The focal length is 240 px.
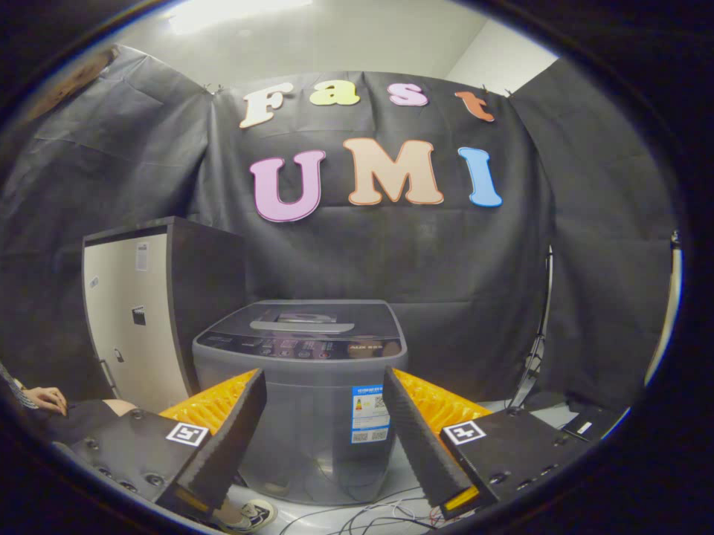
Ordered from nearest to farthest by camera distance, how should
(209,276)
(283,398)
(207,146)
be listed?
(283,398) → (209,276) → (207,146)

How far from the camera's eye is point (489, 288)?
0.800 meters

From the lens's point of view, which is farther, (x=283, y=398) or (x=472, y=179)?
(x=472, y=179)

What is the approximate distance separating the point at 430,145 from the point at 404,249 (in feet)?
1.539

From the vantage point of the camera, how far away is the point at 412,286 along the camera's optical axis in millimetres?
810

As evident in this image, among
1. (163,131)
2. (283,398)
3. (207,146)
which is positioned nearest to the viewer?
(283,398)

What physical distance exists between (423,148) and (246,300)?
2.753 feet

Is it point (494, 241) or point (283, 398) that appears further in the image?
point (494, 241)

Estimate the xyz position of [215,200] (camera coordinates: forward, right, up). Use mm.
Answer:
(818, -553, 317)

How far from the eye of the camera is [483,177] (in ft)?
2.585

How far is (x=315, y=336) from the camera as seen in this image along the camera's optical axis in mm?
408

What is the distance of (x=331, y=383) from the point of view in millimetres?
317

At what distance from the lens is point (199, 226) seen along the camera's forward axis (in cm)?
39.6

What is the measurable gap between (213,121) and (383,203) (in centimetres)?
90.2

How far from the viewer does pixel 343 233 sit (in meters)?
0.808

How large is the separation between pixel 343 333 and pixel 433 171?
71.3 centimetres

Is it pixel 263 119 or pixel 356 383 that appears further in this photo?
pixel 263 119

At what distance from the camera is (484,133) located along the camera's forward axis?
786 millimetres

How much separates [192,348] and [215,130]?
1033 mm

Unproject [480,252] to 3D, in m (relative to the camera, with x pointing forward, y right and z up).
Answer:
(0.798, 0.444, 0.066)

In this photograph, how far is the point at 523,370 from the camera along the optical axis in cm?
85.6

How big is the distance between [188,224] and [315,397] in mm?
405

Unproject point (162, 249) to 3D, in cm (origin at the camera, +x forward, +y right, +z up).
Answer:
(31.6, -32.6, 4.0)
